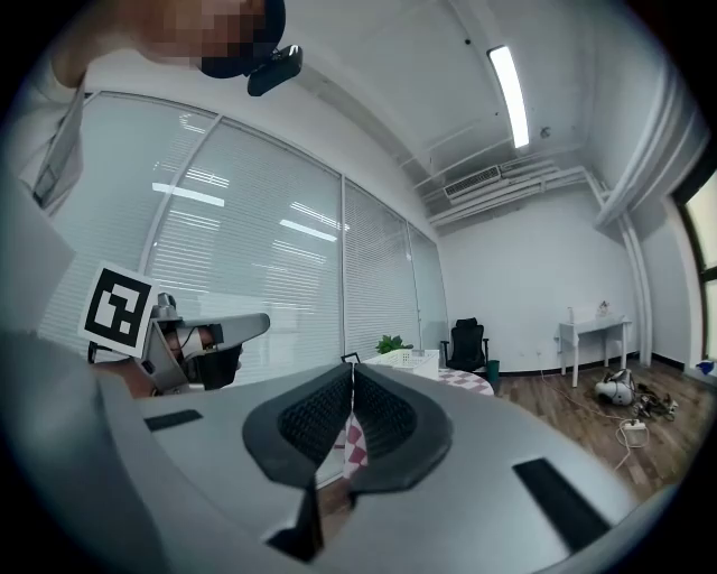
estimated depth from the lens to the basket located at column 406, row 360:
94 centimetres
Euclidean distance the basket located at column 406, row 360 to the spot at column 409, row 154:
292 centimetres
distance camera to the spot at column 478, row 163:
216 centimetres
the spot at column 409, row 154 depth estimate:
227 centimetres
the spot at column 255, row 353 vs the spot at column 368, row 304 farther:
The spot at column 368, row 304
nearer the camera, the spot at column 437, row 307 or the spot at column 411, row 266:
The spot at column 411, row 266
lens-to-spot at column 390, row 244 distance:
176 centimetres
